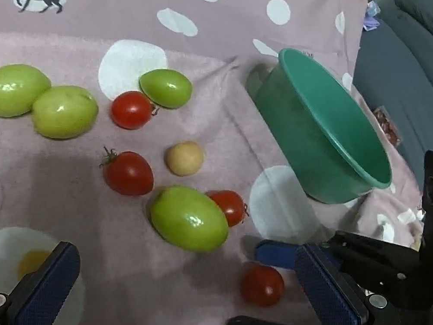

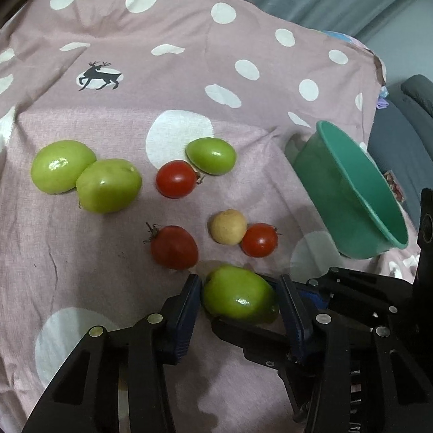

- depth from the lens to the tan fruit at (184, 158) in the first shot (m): 0.189
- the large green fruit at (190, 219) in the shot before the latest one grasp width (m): 0.036
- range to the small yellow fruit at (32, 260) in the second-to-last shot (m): 0.106
